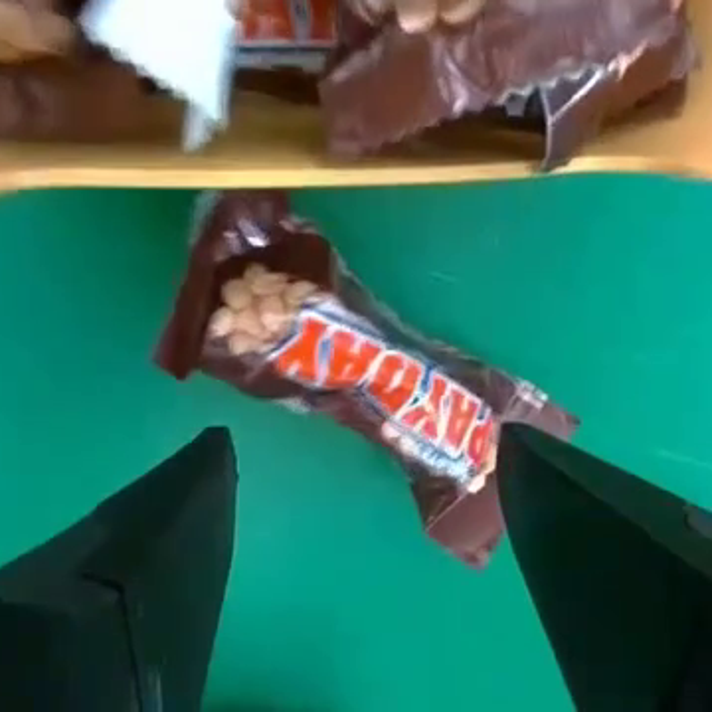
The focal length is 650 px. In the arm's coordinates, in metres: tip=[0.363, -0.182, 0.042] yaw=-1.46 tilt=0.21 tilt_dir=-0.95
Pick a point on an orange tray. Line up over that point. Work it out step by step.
Orange tray: at (266, 175)
Where the gripper would land: (335, 423)
Gap right in the picture ≈ -0.015 m
Gap up in the picture ≈ 0.047 m
Picture right, in the arm's axes = (cos(yaw), sin(yaw)) = (cos(-1.46), sin(-1.46)) = (0.111, -0.994)
Picture up, in the arm's axes = (-sin(yaw), cos(yaw)) = (0.994, 0.111)
Move = gap right × picture right + gap up × picture up = -0.015 × (0.111, -0.994) + 0.047 × (0.994, 0.111) = (0.045, 0.020) m
Goal = tip + move = (0.363, -0.182) + (0.045, 0.020) = (0.408, -0.162) m
Distance to move = √(0.045² + 0.020²) = 0.049 m
Lined up before the move (within 0.02 m)? 0.049 ≥ 0.02, so no
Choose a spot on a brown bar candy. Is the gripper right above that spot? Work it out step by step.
Brown bar candy: at (353, 386)
Where the gripper would land: (335, 423)
Gap right in the picture ≈ 0.004 m
Gap up in the picture ≈ 0.008 m
Picture right, in the arm's axes = (cos(yaw), sin(yaw)) = (cos(-1.46), sin(-1.46)) = (0.111, -0.994)
Picture up, in the arm's axes = (-sin(yaw), cos(yaw)) = (0.994, 0.111)
Move = gap right × picture right + gap up × picture up = 0.004 × (0.111, -0.994) + 0.008 × (0.994, 0.111) = (0.008, -0.003) m
Goal = tip + move = (0.363, -0.182) + (0.008, -0.003) = (0.371, -0.185) m
Distance to move = √(0.008² + (-0.003)²) = 0.009 m
Lined up (within 0.02 m)? 0.009 < 0.02, so yes
